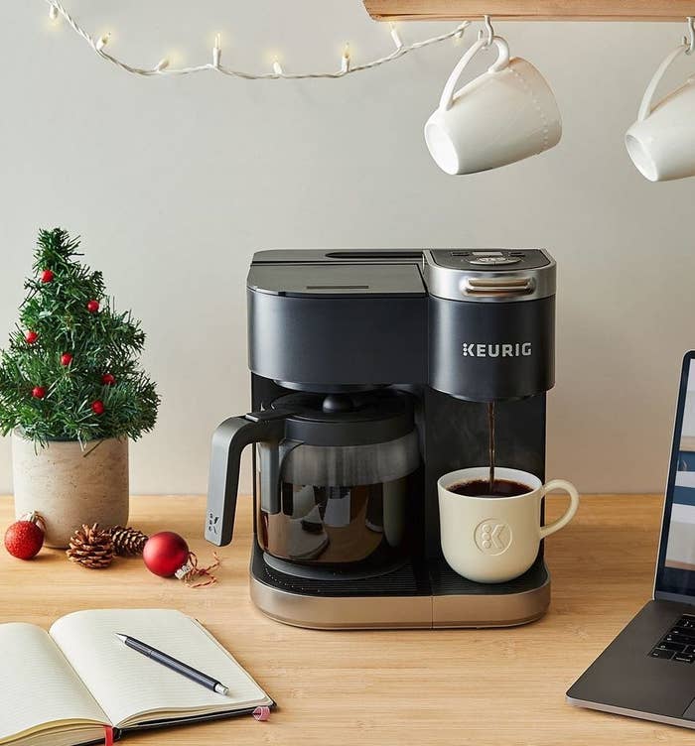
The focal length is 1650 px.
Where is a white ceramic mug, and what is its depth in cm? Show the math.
Position in the image: (495, 524)
Opposite edges: (442, 542), (578, 497)
Span in the image = √((578 - 442)² + (542 - 497)²) = 143 px
True span ≈ 13.0 cm
Distance = focal length · true span / span in the image = 1650 · 13.0 / 143 = 150.0 cm
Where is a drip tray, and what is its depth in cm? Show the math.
Position in the image: (400, 598)
Opposite edges: (251, 595), (549, 598)
Span in the image = √((549 - 251)² + (598 - 595)²) = 298 px
True span ≈ 26.7 cm
Distance = focal length · true span / span in the image = 1650 · 26.7 / 298 = 147.8 cm
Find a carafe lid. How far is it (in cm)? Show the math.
Position in the image: (347, 417)
Opposite edges: (271, 408), (412, 417)
Span in the image = √((412 - 271)² + (417 - 408)²) = 141 px
True span ≈ 12.9 cm
Distance = focal length · true span / span in the image = 1650 · 12.9 / 141 = 151.0 cm
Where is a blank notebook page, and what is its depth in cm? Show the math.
Position in the image: (147, 677)
Opposite edges: (50, 633), (270, 700)
Span in the image = √((270 - 50)² + (700 - 633)²) = 230 px
True span ≈ 19.5 cm
Distance = focal length · true span / span in the image = 1650 · 19.5 / 230 = 139.9 cm
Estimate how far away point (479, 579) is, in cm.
150.2
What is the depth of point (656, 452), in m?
1.875
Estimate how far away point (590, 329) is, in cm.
184.6
